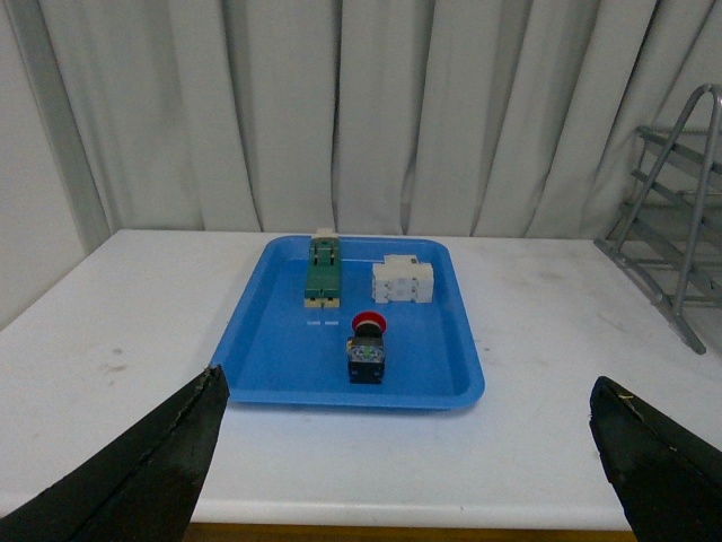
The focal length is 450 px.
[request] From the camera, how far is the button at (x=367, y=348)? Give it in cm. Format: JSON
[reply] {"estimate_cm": 45.7}
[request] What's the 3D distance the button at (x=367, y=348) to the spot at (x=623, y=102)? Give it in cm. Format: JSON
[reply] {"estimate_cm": 49.9}
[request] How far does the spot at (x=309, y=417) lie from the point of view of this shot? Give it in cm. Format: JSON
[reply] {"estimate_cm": 42.6}
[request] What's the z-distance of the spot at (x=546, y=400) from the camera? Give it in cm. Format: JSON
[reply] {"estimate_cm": 45.2}
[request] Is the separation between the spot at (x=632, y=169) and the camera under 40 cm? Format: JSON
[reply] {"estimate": false}
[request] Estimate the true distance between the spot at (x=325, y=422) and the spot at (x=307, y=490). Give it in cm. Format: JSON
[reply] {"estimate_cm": 7.1}
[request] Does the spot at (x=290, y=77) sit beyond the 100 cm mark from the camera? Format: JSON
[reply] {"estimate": false}
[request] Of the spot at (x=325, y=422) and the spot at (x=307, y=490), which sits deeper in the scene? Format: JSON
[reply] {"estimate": "spot at (x=325, y=422)"}
